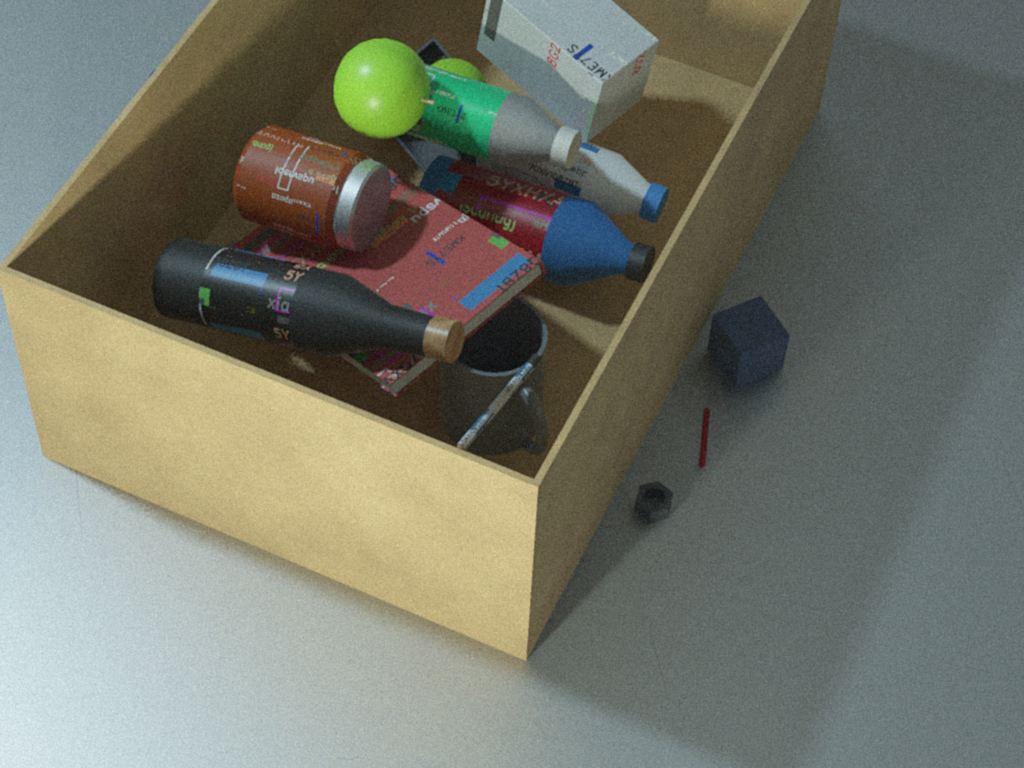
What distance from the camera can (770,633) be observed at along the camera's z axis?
1.588 meters

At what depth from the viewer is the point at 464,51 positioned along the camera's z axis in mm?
1924

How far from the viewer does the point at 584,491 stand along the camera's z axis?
5.055 feet

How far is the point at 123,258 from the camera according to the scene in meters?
1.655

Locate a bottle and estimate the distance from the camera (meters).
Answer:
[291,304], 1.554 meters

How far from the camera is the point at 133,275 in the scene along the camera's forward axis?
1683mm

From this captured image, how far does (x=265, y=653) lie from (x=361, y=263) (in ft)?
0.983

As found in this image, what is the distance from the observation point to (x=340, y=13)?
6.172 ft

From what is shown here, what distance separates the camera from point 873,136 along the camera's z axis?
1.882m

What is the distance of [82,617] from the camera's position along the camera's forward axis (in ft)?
5.181

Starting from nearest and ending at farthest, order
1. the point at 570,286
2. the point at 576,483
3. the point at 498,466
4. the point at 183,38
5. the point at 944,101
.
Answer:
the point at 498,466 < the point at 576,483 < the point at 183,38 < the point at 570,286 < the point at 944,101

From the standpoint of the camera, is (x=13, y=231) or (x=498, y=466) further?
(x=13, y=231)

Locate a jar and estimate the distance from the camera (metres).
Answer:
(311, 189), 1.614 metres

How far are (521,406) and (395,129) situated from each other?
0.742ft

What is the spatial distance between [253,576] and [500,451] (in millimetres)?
209

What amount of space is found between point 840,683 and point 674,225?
1.420ft

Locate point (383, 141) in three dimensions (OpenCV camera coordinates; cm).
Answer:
(-10.8, -20.4, 185.8)

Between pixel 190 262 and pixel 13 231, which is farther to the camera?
pixel 13 231

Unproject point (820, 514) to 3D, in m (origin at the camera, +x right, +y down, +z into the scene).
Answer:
(0.230, 0.097, 1.650)
